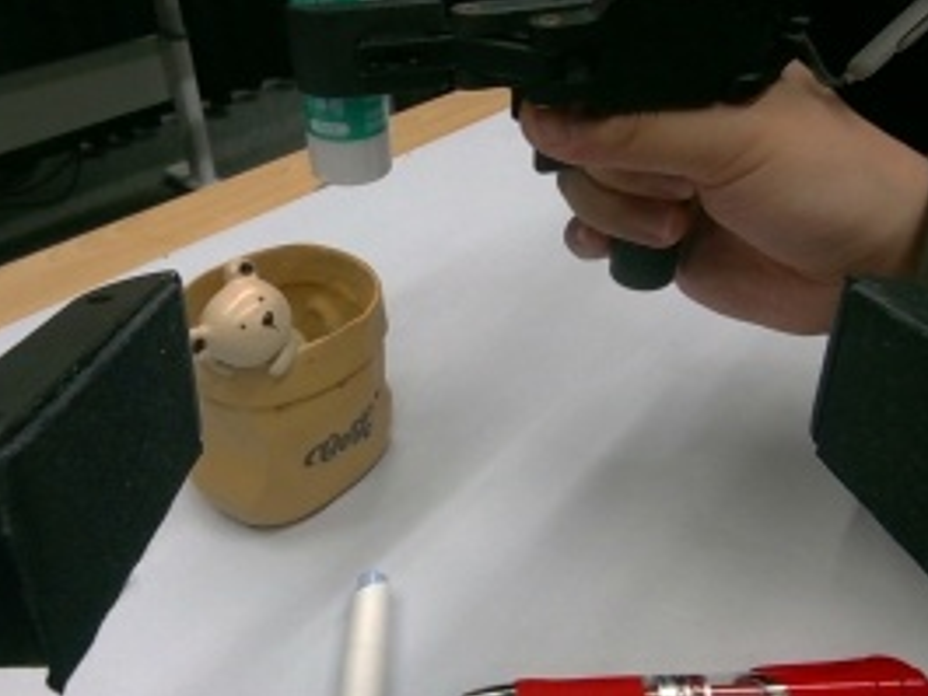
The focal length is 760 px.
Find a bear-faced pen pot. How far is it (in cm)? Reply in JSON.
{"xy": [295, 410], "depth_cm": 25.7}
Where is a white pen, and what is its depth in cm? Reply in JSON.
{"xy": [365, 648], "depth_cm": 24.1}
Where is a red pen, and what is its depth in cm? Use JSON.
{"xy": [877, 683], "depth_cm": 22.5}
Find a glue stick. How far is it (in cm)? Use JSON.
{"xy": [351, 117], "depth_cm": 21.4}
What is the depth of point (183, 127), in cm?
186.5
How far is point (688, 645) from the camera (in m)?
0.25
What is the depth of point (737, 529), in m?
0.28
